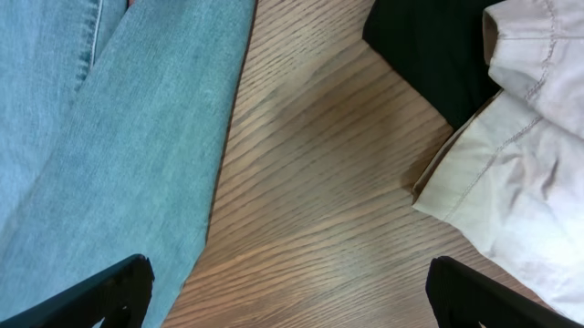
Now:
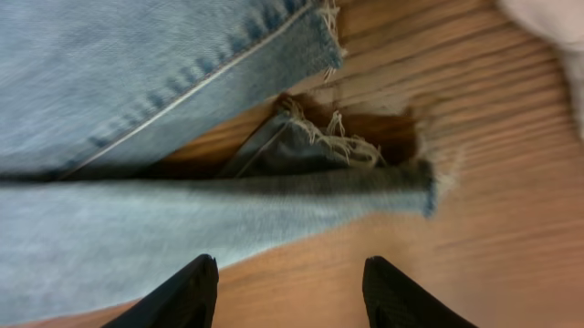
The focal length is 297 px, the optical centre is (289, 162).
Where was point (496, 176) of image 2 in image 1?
hidden
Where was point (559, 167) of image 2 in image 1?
[484, 269]
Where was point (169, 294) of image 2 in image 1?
on the gripper
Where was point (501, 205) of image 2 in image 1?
hidden
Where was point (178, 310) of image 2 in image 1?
on the gripper
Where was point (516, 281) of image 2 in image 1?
out of view
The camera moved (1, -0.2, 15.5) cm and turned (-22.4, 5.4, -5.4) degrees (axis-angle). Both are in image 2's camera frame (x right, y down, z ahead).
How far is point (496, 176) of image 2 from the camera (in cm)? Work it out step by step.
In image 1: hidden, so can't triangulate
Depth by eye ≈ 15.4 cm
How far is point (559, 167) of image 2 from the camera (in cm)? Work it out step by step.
In image 1: (484, 269)
Lens distortion: small
With the camera's turn undone = (484, 269) rotated by (22.4, -5.4, 5.4) degrees = (431, 161)
Shift in x = 431 - 559 = -128 px
Pixels from centre = 431 - 289 = 142 px
Depth = (focal length * move right - pixels from centre * move ahead) / shift = (297 * 1 - 142 * 15.5) / (-128) = (297 - 2201) / (-128) = -1904 / (-128) = 14.9 cm
